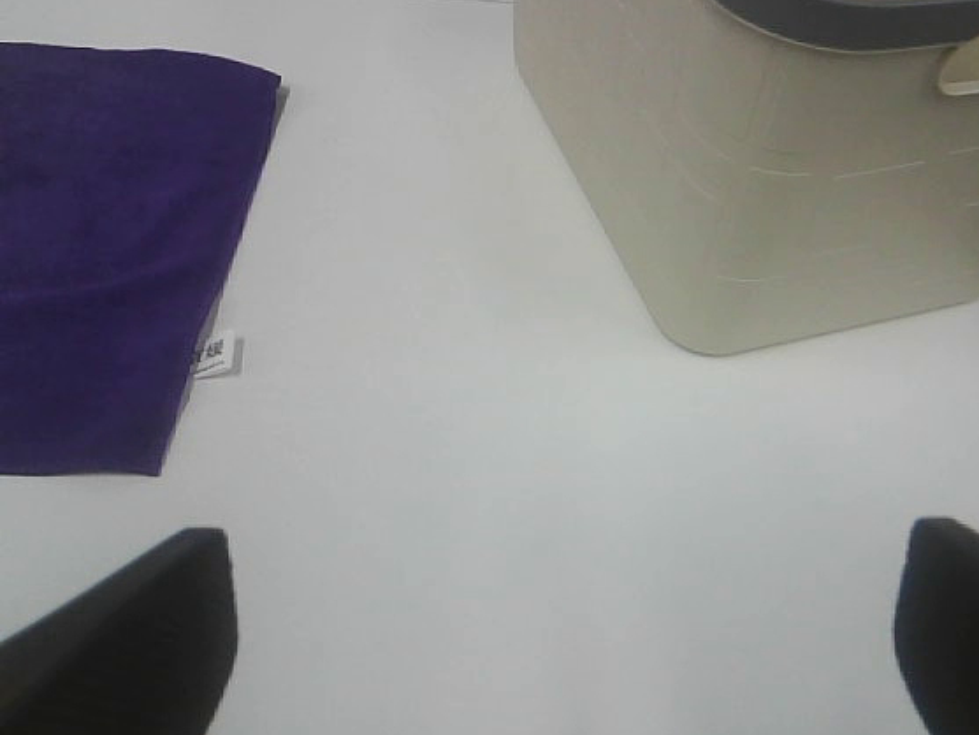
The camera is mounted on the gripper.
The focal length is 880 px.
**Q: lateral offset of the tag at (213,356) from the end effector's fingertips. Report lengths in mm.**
165 millimetres left

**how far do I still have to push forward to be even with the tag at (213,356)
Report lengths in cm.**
30.9 centimetres

